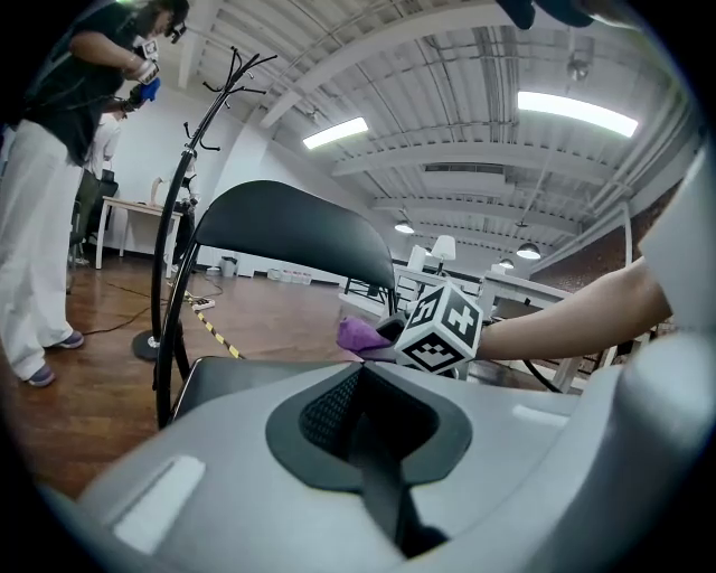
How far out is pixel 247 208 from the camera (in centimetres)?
27.1

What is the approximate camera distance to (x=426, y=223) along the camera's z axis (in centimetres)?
499.9

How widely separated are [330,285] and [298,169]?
2677 millimetres

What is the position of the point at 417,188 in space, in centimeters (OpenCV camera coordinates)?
(142.1, -225.9, 363.2)

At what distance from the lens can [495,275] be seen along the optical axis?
50.8 centimetres

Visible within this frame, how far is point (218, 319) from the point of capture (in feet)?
3.496

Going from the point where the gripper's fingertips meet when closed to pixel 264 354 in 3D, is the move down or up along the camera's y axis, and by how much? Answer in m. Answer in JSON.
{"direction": "down", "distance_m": 0.385}

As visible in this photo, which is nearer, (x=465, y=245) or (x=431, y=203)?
(x=431, y=203)

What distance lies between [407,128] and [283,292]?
10.567 feet

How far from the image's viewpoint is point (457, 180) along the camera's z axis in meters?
2.529

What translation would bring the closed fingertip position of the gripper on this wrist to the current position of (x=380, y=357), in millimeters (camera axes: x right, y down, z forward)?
(25, 58, 127)

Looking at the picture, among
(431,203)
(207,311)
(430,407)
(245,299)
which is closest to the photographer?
(430,407)

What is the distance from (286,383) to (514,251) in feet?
19.520

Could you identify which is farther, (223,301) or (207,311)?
(223,301)

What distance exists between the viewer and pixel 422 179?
9.628 ft

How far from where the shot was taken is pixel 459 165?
7.629 ft

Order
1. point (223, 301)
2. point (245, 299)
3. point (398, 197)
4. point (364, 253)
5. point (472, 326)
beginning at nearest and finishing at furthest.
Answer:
point (472, 326) → point (364, 253) → point (223, 301) → point (245, 299) → point (398, 197)

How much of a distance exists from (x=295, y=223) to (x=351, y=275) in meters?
0.168

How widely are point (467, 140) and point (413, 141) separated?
34.31 inches

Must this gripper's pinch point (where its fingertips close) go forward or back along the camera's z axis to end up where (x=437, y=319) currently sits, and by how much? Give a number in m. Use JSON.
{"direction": "forward", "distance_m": 0.039}

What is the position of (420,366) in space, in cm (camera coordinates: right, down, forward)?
(7.3, 10.0, 18.2)

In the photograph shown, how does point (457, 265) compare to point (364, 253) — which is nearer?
point (364, 253)

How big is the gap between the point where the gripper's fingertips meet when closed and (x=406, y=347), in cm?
8.2

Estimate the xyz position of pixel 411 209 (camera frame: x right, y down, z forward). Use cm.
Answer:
(140.8, -195.3, 422.2)

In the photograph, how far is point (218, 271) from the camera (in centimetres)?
216.9

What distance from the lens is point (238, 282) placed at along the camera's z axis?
2147mm

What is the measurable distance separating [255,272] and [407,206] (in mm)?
3914
